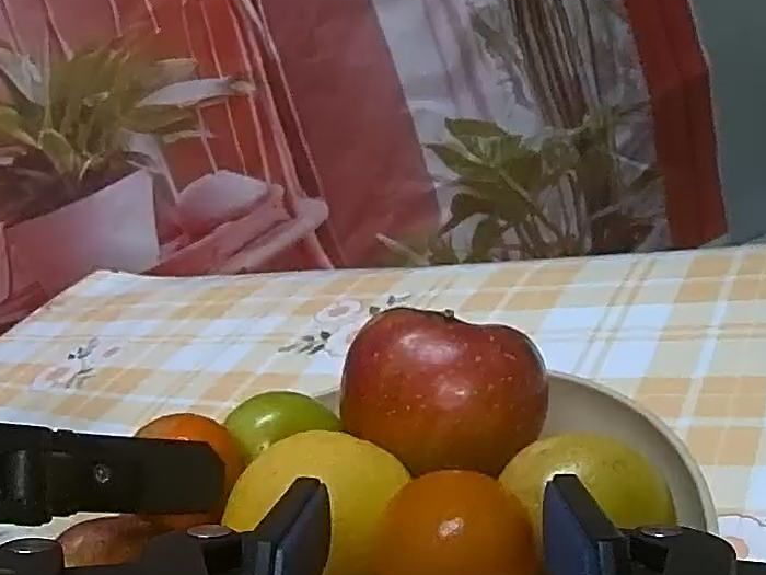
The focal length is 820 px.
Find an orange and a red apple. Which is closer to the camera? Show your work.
Orange: at (451, 538), depth ~ 15.8 cm
Red apple: at (451, 394), depth ~ 22.2 cm
Comparison: 15.8 < 22.2
Closer: orange
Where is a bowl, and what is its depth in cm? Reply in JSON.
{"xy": [579, 404], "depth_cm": 24.7}
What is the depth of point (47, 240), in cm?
66.2
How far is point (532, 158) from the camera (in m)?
0.860
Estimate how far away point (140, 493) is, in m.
0.180
